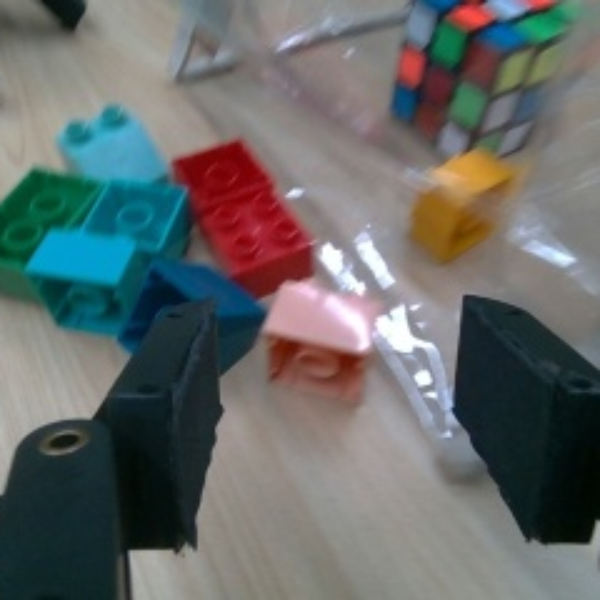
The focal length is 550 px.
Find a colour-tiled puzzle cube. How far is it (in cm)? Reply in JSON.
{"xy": [481, 48], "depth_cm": 20.9}
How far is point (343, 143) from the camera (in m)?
0.259
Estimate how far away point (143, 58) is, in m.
0.308
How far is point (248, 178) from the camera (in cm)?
21.7
